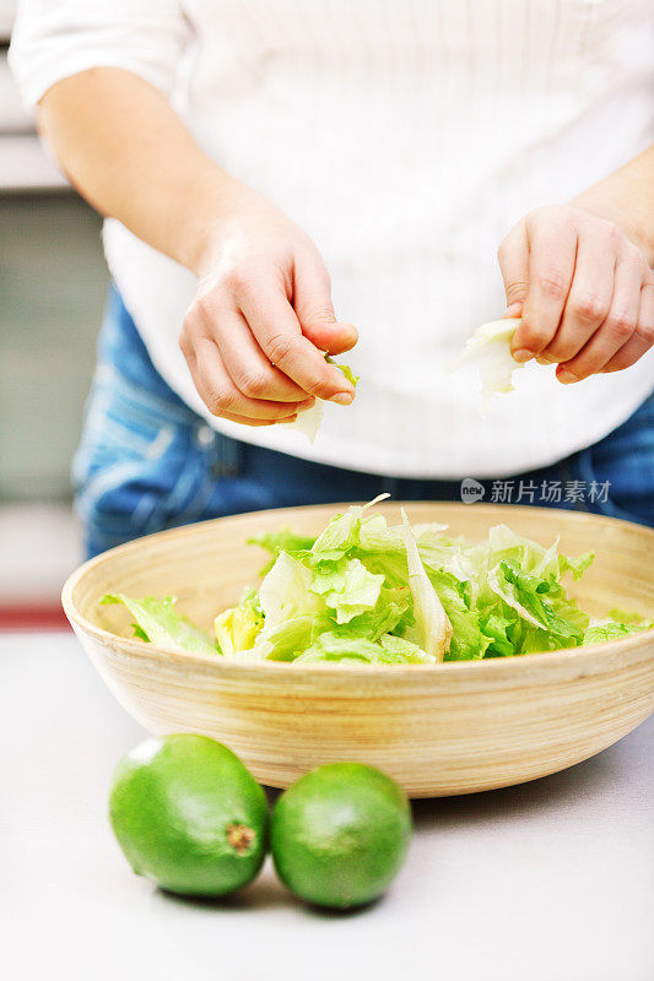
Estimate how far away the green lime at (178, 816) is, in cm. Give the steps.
Edges: (190, 734), (190, 897)
True size: about 6.0 cm
Size in the image = 897 - 734 = 163 px
Focal length: about 2220 px
Distance = focal length * true size / size in the image = 2220 * 6.0 / 163 = 81.7 cm
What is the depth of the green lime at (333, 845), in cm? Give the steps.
Edges: (341, 763), (341, 910)
True size: about 5.4 cm
Size in the image = 910 - 763 = 147 px
Distance = focal length * true size / size in the image = 2220 * 5.4 / 147 = 81.6 cm
